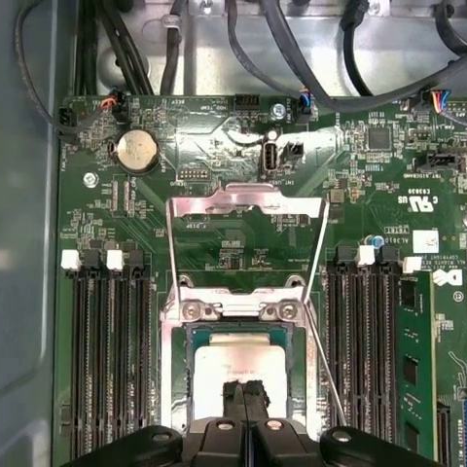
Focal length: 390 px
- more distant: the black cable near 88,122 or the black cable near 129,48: black cable near 129,48
